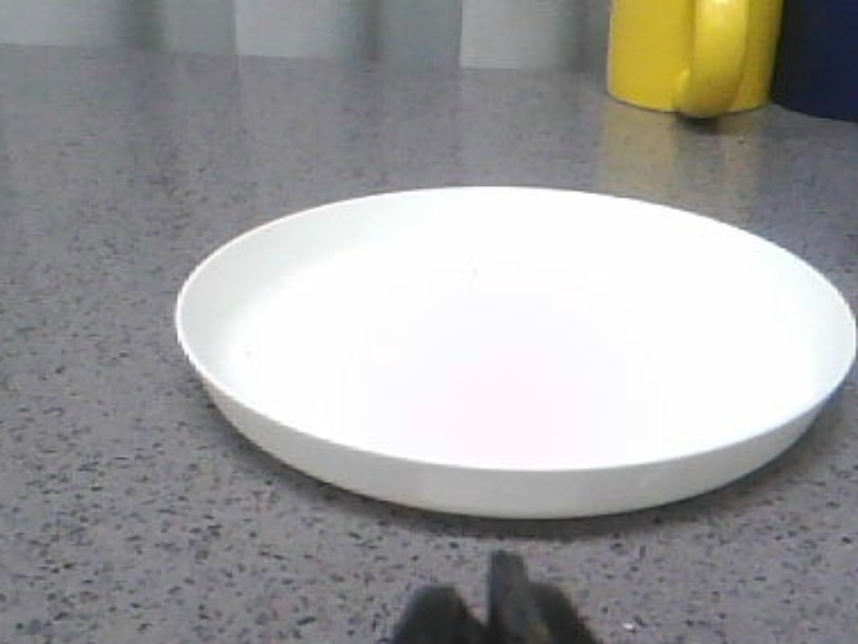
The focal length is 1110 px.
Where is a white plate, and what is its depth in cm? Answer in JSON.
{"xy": [492, 351], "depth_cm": 32.4}
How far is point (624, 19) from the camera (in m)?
0.572
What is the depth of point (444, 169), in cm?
48.5
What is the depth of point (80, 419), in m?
0.285
